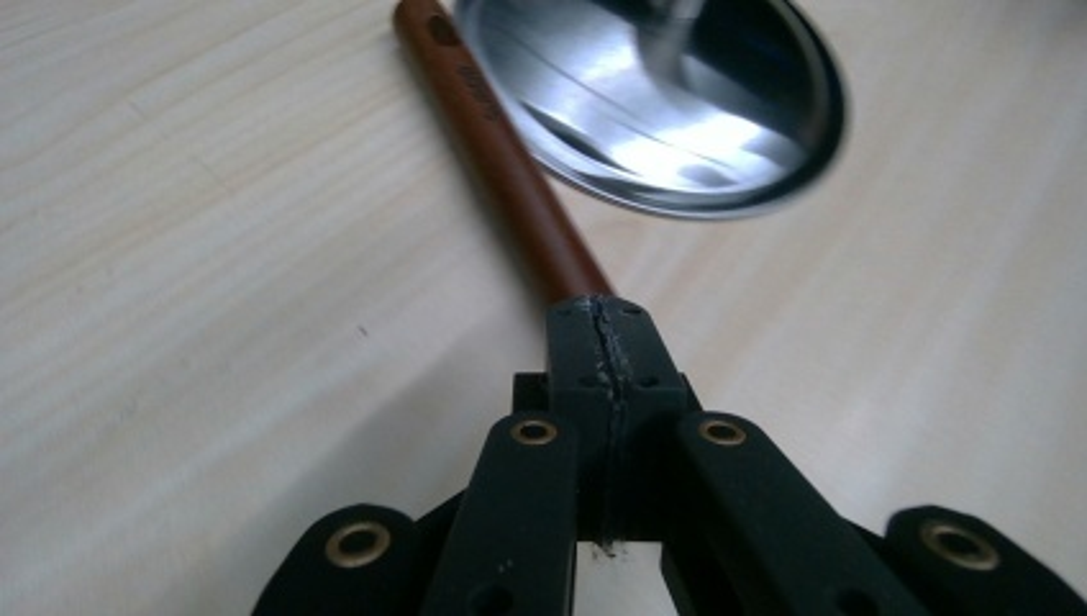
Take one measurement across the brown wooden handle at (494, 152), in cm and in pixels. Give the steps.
Physical size ≈ 1.4 cm
Endpoints: (475, 164), (517, 139)
Size in pixels = √((517 - 475)² + (164 - 139)²) = 49 px
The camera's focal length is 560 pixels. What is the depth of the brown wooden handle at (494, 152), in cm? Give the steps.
Depth = focal length × physical size / size in pixels = 560 × 1.4 / 49 = 16.0 cm
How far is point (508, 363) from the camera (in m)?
0.141
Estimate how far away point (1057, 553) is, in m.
0.145
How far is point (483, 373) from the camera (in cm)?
13.9
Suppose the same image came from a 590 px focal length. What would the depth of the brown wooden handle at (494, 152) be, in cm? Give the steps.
Depth = focal length × physical size / size in pixels = 590 × 1.4 / 49 = 16.9 cm
